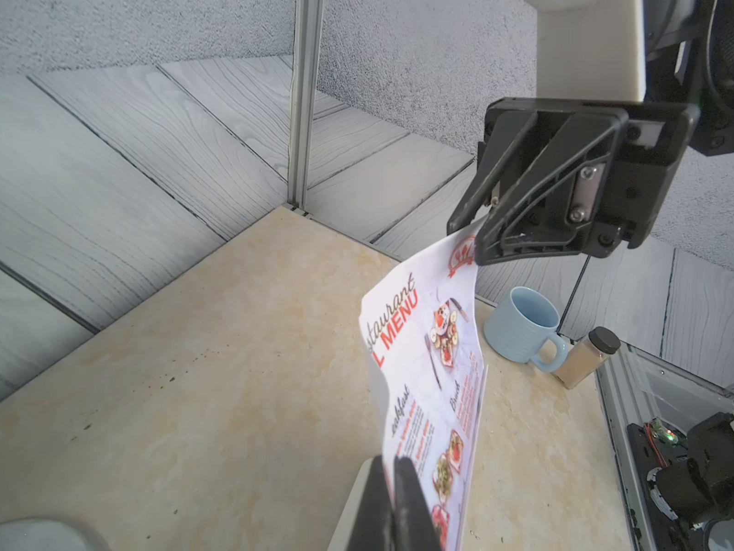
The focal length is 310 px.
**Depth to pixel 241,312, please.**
Pixel 241,312 sits about 45.5 cm away.

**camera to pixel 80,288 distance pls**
Maybe 36.3 cm.

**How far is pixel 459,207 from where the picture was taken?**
Depth: 13.7 cm.

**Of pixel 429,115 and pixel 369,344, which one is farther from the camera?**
That would be pixel 429,115.

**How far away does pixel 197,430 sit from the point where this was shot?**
Maybe 33.3 cm.

